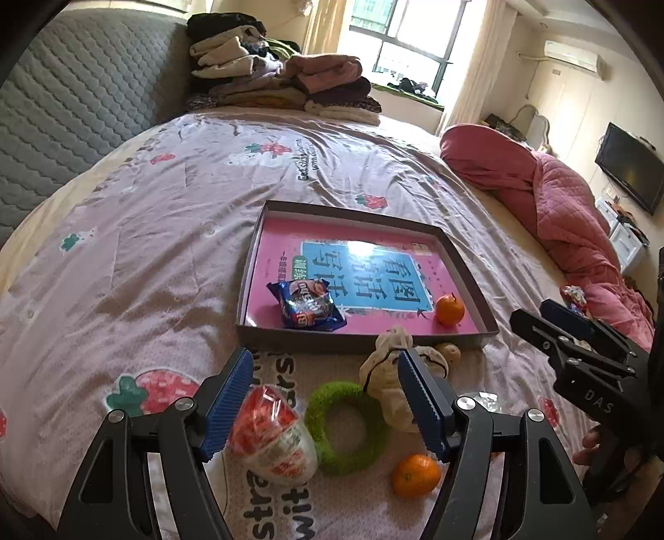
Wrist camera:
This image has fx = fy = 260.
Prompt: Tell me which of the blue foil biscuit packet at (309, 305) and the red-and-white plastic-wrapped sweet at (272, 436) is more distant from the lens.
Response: The blue foil biscuit packet.

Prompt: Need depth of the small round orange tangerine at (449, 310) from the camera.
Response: 0.280 m.

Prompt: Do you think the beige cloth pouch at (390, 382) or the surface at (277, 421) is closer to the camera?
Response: The surface at (277, 421).

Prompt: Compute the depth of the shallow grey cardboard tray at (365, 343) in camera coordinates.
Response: 0.236 m.

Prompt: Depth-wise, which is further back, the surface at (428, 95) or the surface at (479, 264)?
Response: The surface at (428, 95).

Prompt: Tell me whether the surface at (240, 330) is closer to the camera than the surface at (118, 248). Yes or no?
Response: Yes.

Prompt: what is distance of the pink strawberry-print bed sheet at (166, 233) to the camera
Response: 0.304 m.

